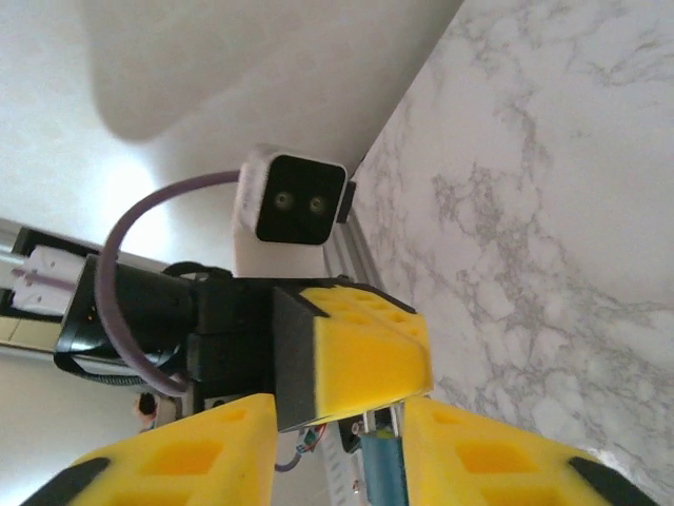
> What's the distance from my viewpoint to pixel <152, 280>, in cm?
That's 23.2cm.
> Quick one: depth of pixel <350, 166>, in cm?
Pixel <350, 166> sits about 66.7cm away.
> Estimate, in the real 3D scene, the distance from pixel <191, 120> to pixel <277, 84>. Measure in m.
I'd say 0.130m.
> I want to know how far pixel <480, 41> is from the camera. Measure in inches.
Maybe 16.5in.
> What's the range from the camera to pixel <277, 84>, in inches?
Estimated at 22.1in.
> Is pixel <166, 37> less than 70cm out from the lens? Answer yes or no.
yes
